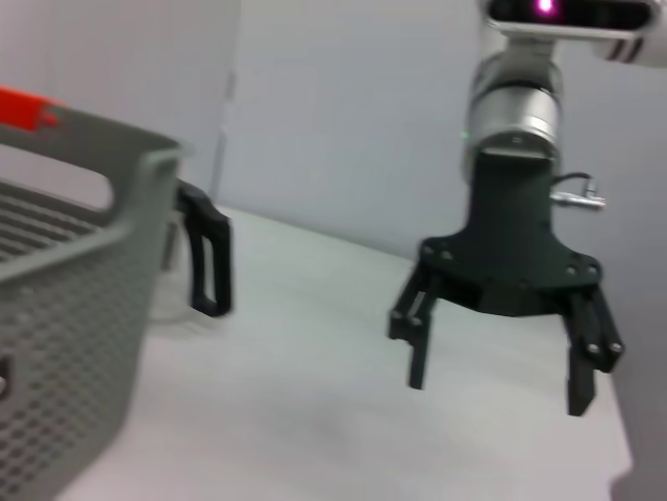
depth to the spot at <192, 62> (inches) = 33
depth to the spot at <99, 17> (inches) = 26
depth to the spot at <117, 183> (inches) = 16
depth to the spot at <641, 262> (inches) = 34
depth to the spot at <77, 23> (inches) = 24
depth to the spot at <58, 124> (inches) = 16
